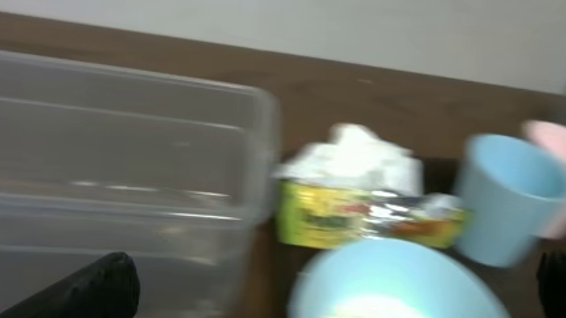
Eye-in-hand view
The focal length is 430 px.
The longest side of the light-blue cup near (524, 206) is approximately 3.9 inches.
